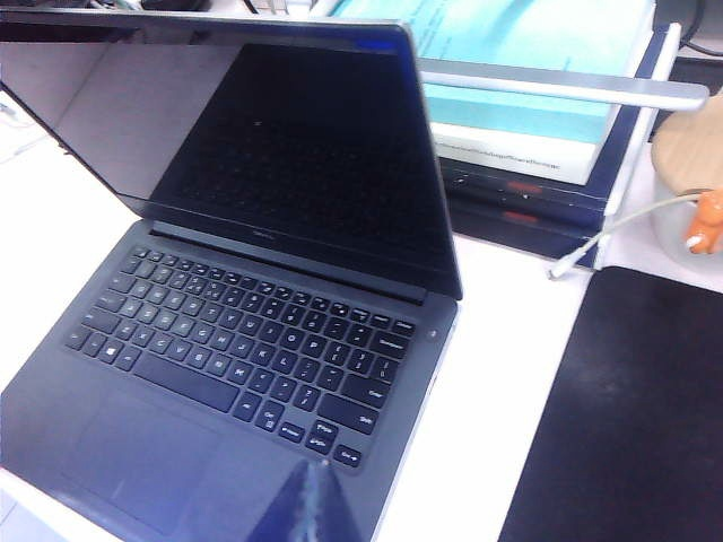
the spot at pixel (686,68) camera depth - 45 cm.
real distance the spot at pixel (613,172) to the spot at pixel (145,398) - 37 cm.
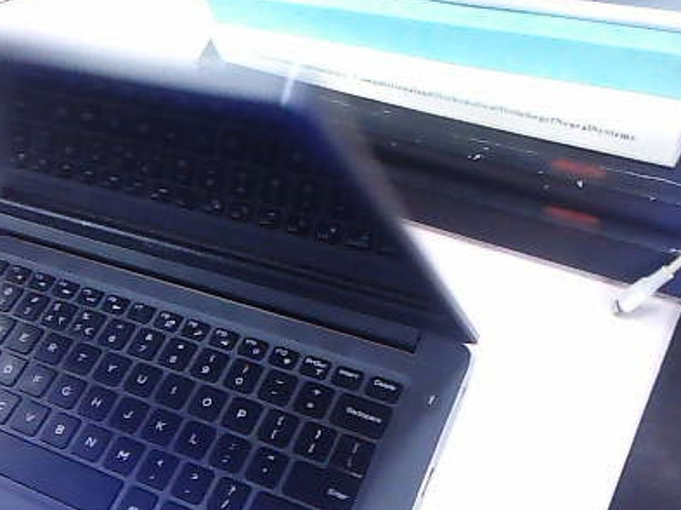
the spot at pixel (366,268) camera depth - 33 cm.
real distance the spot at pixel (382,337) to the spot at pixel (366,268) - 5 cm.
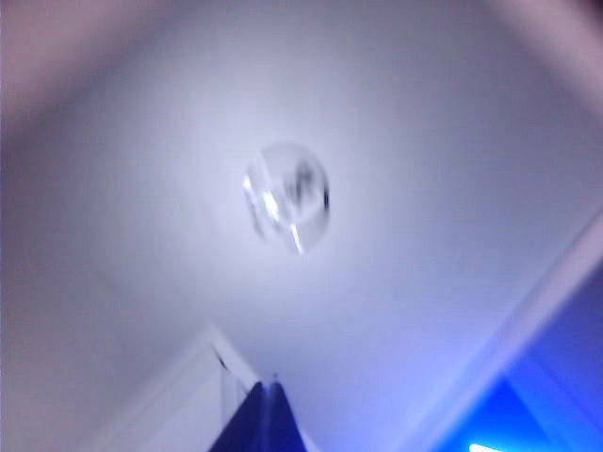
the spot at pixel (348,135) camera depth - 22 cm.
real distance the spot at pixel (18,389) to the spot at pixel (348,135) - 19 cm.
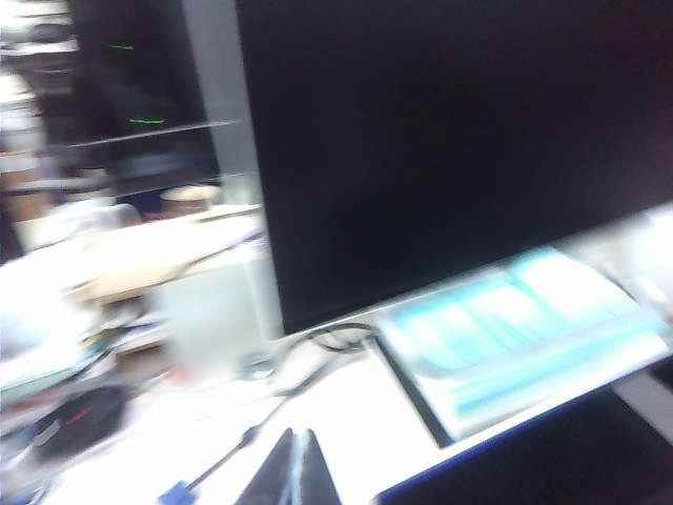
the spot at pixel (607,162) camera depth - 45 cm.
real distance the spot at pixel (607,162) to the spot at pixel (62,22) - 59 cm.
